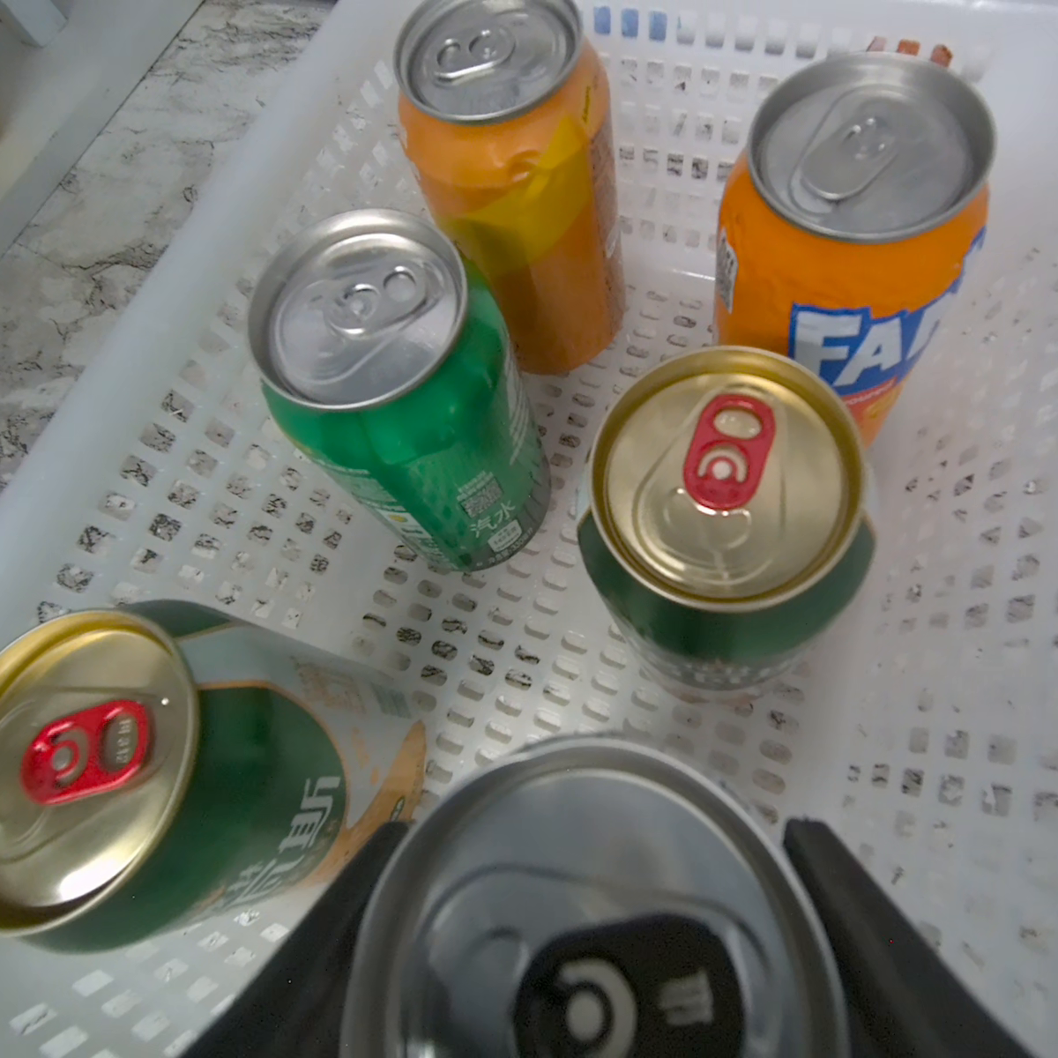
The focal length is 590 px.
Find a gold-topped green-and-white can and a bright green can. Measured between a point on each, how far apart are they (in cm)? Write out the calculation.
Gold-topped green-and-white can: pixel (726, 587), depth ≈ 10.8 cm
Bright green can: pixel (413, 421), depth ≈ 13.8 cm
Difference in the image plane ≈ 7.3 cm
Depth difference = 13.8 - 10.8 = 3.0 cm
Total distance = √(difference in the image plane² + depth difference²) = √(7.3² + 3.0²) = 7.9 cm
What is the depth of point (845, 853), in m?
0.086
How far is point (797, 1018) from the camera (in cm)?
6.2
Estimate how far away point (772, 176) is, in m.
0.139
